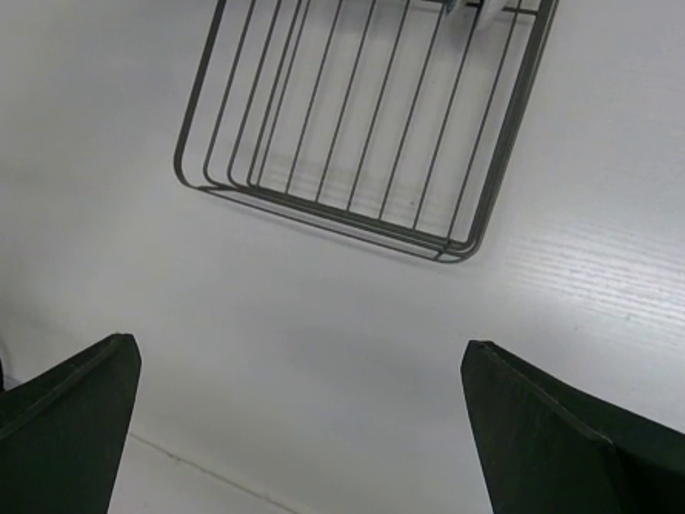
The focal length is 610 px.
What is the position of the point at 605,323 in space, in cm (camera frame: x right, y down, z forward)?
(20.1, 5.1, 47.4)

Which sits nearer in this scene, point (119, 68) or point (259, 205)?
point (259, 205)

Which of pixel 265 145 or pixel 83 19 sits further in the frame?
pixel 83 19

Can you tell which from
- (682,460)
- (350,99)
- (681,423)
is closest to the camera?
(682,460)

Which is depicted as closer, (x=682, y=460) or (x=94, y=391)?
(x=682, y=460)

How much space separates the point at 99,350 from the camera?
0.13 m

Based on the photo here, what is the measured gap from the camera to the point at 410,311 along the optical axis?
1.714 feet

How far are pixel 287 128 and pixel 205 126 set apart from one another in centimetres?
9.0

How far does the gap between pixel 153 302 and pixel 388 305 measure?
0.24 m

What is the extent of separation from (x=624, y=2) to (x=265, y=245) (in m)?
0.36

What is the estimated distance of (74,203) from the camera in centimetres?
64.5

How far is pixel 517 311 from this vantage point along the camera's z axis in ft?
1.62

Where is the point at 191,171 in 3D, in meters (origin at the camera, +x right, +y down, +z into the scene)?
(-0.151, -0.086, 0.600)

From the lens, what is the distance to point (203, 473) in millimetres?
571

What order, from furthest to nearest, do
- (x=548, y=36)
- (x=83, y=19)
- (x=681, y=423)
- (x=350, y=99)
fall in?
(x=83, y=19) → (x=350, y=99) → (x=548, y=36) → (x=681, y=423)

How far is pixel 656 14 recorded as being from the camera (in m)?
0.48

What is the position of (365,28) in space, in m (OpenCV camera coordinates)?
(0.020, -0.206, 0.547)

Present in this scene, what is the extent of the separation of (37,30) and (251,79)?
295mm

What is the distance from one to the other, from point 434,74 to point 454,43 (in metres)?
0.03

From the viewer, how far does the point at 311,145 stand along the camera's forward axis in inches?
22.02

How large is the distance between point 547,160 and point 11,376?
2.000 feet

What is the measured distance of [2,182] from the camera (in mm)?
681

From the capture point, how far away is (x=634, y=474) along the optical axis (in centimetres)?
7.4
